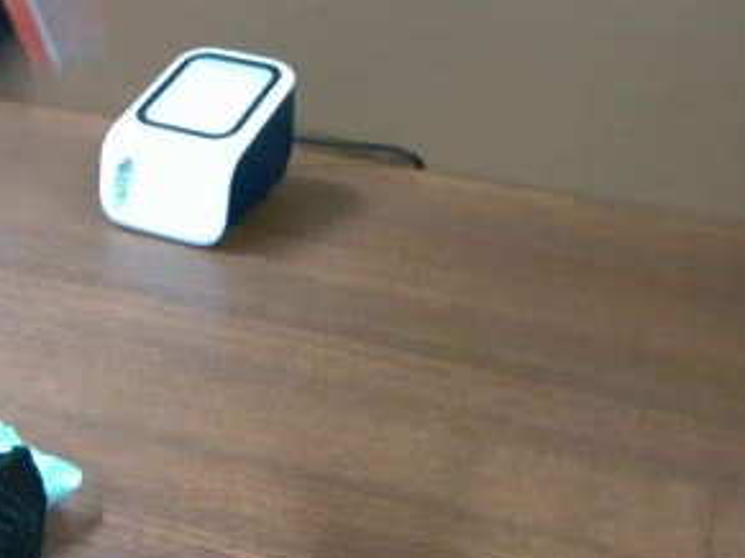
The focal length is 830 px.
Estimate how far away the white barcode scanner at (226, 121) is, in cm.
53.1
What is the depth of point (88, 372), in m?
0.391
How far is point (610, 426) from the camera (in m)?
0.395
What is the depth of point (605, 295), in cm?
50.3
